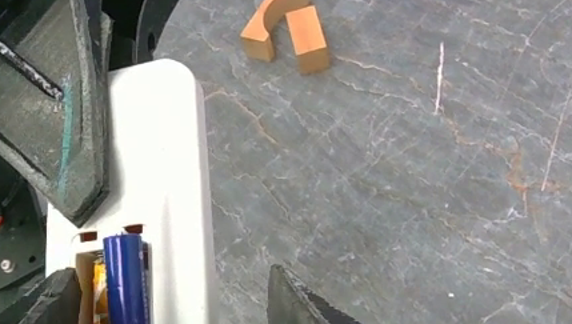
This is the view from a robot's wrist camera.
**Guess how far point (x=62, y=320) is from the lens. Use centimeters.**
It's 11.7 cm away.

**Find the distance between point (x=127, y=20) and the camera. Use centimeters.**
I'd estimate 20.6 cm.

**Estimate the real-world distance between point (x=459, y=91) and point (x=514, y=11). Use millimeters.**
~85 mm

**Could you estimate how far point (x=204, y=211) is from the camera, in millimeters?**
158 mm from the camera.

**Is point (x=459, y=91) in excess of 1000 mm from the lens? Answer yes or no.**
No

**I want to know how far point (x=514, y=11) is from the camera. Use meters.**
Its depth is about 0.490 m.

